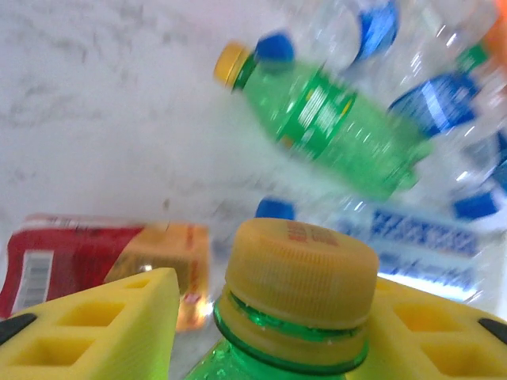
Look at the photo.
If you rotated this photo by 180 degrees, would the green bottle at (325, 122) be the lower of the two, compared with the yellow cap at (234, 55)?
A: no B: yes
A
If a robot mixed up left and right and fetched what it thought was the left one of the yellow cap at (234, 55) and the green bottle at (325, 122) in this image, which would it bring, the yellow cap at (234, 55) or the green bottle at (325, 122)?
A: the yellow cap B: the green bottle
B
Told to pick the object farther right in the photo, which should the robot choose: the green bottle at (325, 122) or the yellow cap at (234, 55)?
A: the green bottle B: the yellow cap
A
If this photo were turned upside down, which would then appear lower in it: the green bottle at (325, 122) or the yellow cap at (234, 55)?
A: the green bottle B: the yellow cap
B
Is a small cleared corner of the counter enough for the green bottle at (325, 122) if it's enough for the yellow cap at (234, 55)?
A: yes B: no
B
